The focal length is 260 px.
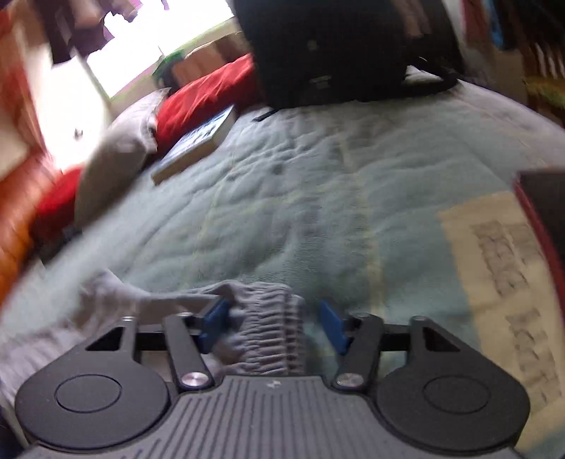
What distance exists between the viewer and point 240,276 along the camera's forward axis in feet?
0.656

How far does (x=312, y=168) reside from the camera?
271 millimetres

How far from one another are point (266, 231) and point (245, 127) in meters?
0.377

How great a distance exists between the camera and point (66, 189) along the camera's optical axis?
100.5cm

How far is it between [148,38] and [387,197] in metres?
2.765

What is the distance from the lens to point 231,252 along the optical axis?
224mm

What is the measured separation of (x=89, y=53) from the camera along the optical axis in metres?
1.237

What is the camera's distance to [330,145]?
294mm

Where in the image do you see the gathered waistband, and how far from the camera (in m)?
[268, 318], 0.124 m

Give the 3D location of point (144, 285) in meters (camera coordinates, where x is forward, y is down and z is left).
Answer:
(0.250, 0.045, 0.136)

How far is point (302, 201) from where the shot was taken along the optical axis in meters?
0.235

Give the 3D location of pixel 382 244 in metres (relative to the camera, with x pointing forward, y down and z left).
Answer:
(0.162, 0.001, -0.071)

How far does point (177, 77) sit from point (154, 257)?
1791 mm

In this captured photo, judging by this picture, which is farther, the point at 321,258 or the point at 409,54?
the point at 409,54

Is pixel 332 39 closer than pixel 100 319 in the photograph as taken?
No

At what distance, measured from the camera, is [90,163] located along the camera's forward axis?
0.739 m

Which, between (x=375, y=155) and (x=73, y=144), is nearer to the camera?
(x=375, y=155)

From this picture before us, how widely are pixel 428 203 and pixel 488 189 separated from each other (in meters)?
0.055
